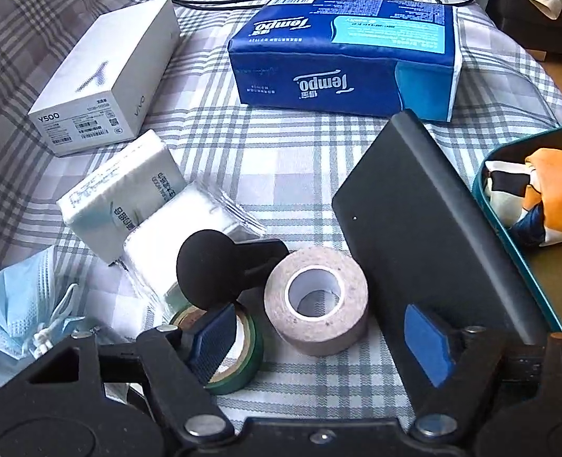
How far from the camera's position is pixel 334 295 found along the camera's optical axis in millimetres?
197

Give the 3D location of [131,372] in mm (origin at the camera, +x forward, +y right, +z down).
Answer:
(85, -36, 34)

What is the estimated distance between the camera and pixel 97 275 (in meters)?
0.23

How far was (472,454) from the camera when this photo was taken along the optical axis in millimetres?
47

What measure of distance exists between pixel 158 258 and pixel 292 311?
0.08m

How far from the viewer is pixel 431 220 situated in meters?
0.15

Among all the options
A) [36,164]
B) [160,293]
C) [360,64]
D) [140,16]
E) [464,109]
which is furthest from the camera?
[140,16]

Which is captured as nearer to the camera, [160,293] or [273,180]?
[160,293]

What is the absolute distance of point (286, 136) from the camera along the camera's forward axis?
270mm

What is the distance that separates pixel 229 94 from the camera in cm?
30.8

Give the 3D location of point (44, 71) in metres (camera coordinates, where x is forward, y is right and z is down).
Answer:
(0.321, -0.241, -0.152)

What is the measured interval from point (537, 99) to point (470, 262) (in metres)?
0.23

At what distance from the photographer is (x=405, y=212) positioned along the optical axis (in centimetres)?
16.7

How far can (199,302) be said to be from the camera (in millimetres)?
176

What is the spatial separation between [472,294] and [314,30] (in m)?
0.20

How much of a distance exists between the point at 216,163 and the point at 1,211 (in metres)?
0.19

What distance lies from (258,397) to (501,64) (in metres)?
0.33

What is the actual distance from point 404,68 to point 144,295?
0.21 metres

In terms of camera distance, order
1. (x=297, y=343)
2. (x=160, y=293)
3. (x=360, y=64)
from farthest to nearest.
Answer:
(x=360, y=64) > (x=160, y=293) > (x=297, y=343)

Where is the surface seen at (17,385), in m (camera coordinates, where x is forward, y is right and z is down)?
(0.061, -0.053, 0.031)

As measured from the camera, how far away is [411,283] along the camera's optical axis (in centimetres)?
16.1

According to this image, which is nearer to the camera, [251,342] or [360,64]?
[251,342]

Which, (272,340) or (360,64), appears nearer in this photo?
(272,340)
